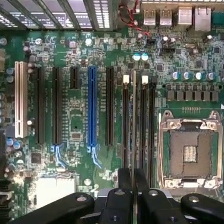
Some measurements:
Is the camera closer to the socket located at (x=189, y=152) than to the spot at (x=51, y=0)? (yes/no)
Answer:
no
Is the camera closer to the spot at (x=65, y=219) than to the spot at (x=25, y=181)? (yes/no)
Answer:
yes
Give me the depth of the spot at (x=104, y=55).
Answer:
That's 27.2 cm.
